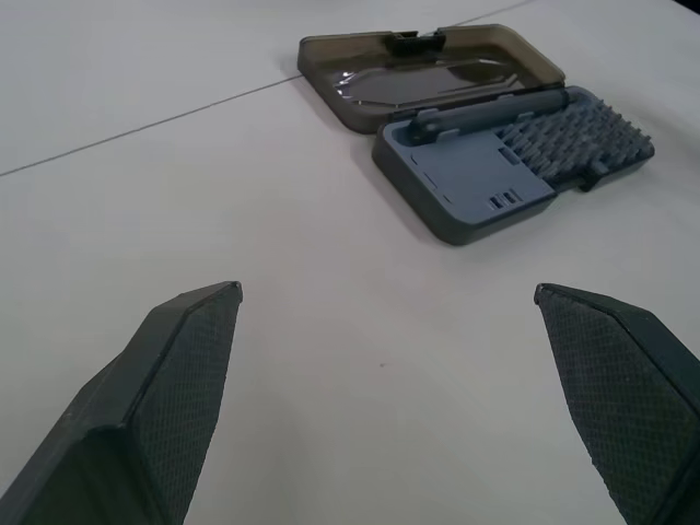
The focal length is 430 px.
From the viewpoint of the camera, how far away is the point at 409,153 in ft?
0.761

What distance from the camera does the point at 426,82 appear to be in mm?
305

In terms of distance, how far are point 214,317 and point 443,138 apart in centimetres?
19.5

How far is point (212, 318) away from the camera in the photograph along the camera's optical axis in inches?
3.34

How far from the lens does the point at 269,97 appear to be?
265 mm

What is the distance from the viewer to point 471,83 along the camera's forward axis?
32.2cm

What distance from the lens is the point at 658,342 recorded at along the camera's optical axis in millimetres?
68

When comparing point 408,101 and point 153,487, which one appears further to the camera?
point 408,101

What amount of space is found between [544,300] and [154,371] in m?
0.082

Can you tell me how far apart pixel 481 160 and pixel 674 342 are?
0.191 m

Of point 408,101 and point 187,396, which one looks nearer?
point 187,396

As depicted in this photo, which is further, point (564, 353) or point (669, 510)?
point (564, 353)

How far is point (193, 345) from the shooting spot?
0.242ft

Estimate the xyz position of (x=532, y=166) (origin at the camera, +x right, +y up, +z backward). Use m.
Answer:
(0.105, 0.056, -0.249)

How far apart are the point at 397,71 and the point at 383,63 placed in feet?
0.038

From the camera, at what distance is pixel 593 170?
0.875 feet

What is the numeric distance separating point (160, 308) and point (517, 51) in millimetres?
376

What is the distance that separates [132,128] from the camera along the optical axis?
0.222m

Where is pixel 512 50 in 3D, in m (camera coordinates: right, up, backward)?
(0.134, 0.178, -0.356)

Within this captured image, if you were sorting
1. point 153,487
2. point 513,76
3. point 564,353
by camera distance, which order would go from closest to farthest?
point 153,487 → point 564,353 → point 513,76

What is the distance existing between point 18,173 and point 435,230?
197mm

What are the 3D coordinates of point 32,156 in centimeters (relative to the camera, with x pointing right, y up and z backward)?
(-14.6, 4.9, -19.6)

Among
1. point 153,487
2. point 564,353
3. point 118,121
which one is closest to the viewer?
point 153,487
